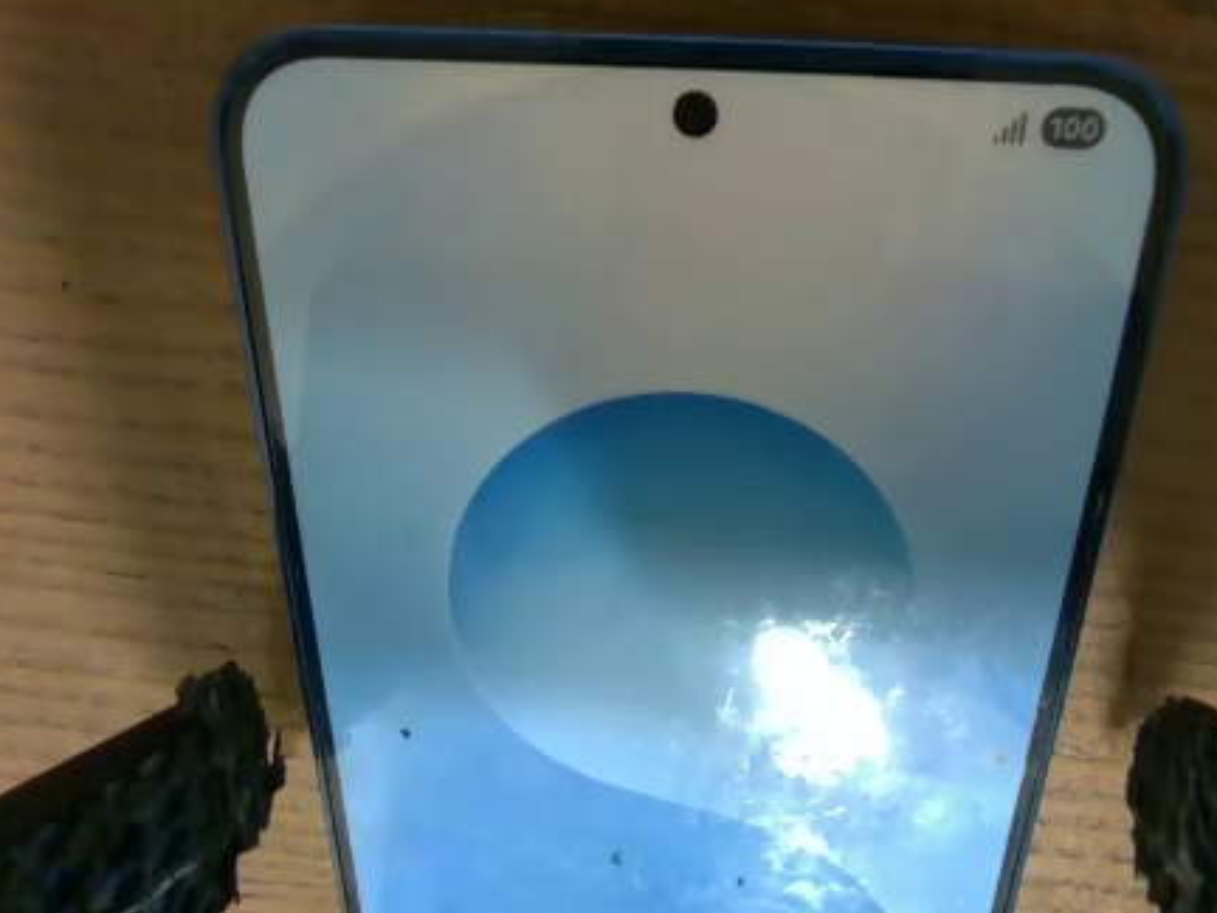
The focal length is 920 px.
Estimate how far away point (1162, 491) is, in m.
0.09
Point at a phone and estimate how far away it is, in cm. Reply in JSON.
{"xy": [702, 297], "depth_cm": 7.5}
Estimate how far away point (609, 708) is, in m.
0.09
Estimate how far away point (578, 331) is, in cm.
7.7
